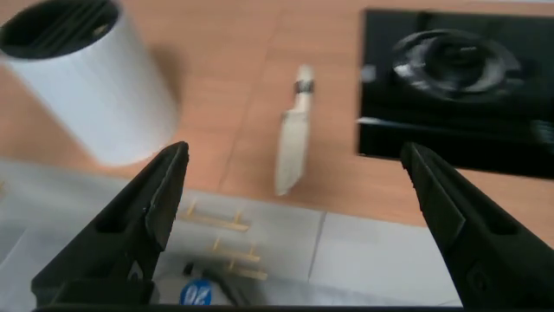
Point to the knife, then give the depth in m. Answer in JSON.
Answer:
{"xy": [293, 133], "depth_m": 0.452}

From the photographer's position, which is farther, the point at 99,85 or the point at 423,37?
the point at 423,37

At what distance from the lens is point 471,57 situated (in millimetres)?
524

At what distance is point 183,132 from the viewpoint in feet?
1.572

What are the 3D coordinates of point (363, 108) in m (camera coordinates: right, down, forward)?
(0.153, -0.080, 0.485)

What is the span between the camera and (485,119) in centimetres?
46.6

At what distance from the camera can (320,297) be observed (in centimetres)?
105.2

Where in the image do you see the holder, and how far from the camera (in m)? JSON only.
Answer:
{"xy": [91, 81], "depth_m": 0.335}

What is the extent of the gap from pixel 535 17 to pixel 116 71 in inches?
31.12

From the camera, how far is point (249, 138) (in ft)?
1.530

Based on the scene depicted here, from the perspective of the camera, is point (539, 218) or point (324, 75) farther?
point (324, 75)

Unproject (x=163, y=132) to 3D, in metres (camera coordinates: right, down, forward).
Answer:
(-0.182, -0.038, 0.462)

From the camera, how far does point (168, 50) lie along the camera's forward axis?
588 millimetres

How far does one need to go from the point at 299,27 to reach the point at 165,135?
364 millimetres

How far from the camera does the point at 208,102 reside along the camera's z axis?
1.673 feet

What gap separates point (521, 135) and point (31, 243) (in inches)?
69.00

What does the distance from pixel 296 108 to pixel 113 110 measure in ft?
0.888

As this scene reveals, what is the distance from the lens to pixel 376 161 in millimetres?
434
